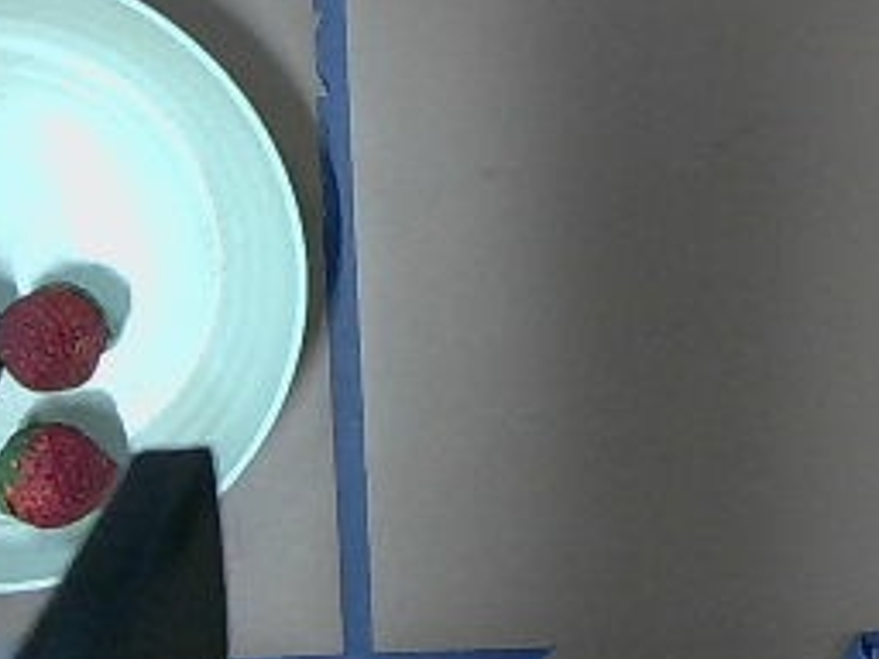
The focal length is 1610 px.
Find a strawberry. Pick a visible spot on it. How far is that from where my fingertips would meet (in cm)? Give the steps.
Where the fingertips would meet: pixel (699, 488), depth ~ 15.9 cm
Strawberry: pixel (49, 475), depth ~ 47.4 cm
Ahead = object depth - fingertip depth = 47.4 - 15.9 = 31.5 cm
Right of the fingertips ~ -16.9 cm
Down from the fingertips ~ 7.3 cm
Distance = sqrt(ahead**2 + right**2 + down**2) = sqrt(31.5**2 + (-16.9)**2 + 7.3**2) = 36.5 cm
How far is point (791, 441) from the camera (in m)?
0.52
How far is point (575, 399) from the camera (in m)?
0.51
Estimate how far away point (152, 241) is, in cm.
49.1
